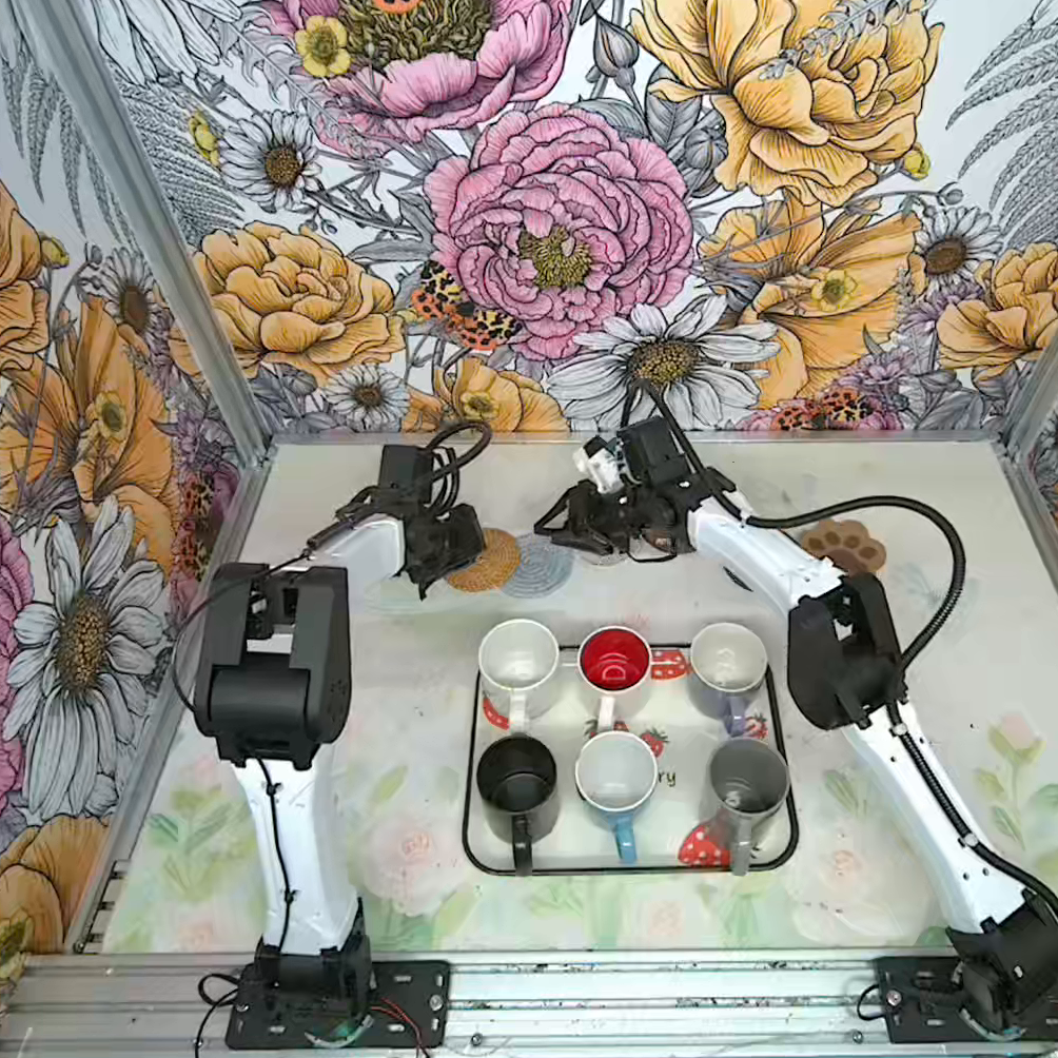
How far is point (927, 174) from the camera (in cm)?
97.0
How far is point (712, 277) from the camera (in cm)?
107.8
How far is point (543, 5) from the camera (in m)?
0.838
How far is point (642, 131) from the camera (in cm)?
93.5
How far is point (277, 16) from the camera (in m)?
0.843
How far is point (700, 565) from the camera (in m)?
1.105
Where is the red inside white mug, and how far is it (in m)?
(614, 662), 0.965 m
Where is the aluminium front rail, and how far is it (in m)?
(45, 1008), 0.767 m
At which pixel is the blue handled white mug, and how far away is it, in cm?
(615, 772), 85.9 cm
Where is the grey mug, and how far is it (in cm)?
(747, 782), 86.0 cm
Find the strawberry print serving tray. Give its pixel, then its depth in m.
(664, 786), 0.892 m
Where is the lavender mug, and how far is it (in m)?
(733, 657), 0.934 m
